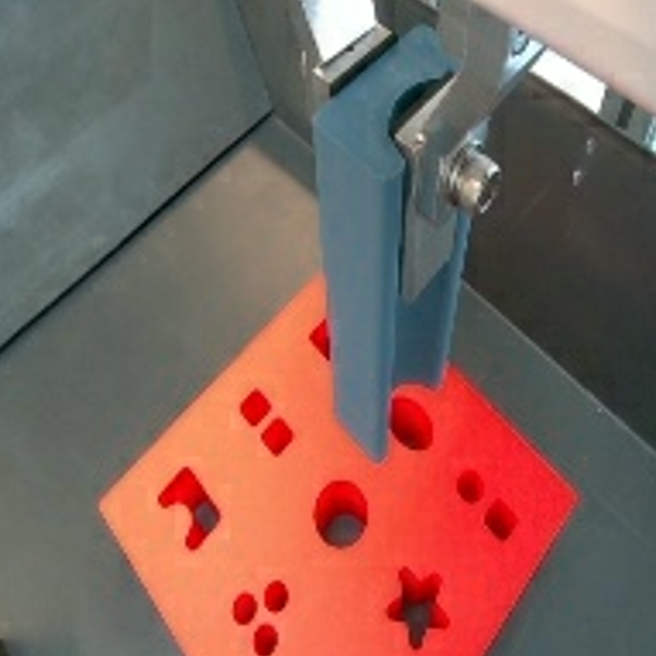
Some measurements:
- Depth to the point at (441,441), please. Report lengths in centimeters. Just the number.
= 36.7
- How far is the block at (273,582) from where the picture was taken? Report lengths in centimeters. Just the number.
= 33.6
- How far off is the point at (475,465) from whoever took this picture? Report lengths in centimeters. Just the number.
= 35.7
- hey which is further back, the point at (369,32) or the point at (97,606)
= point at (97,606)
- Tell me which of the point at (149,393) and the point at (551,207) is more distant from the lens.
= point at (149,393)
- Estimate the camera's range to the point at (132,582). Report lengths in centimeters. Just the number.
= 39.1
